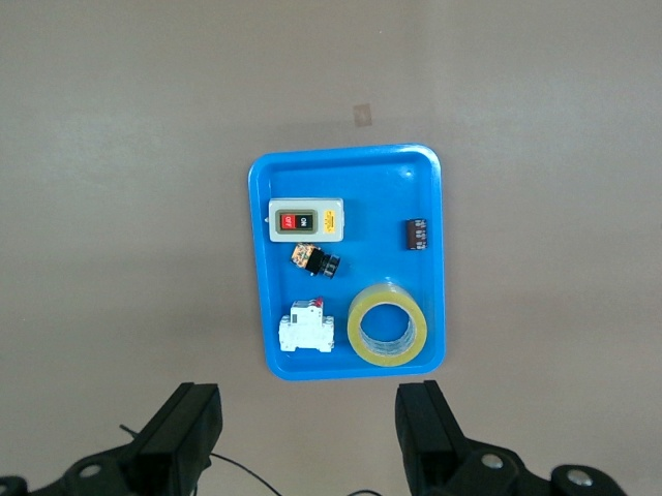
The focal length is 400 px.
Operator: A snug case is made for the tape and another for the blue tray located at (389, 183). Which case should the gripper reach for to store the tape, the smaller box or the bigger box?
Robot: the smaller box
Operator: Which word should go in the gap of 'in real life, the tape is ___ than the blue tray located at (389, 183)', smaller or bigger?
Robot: smaller
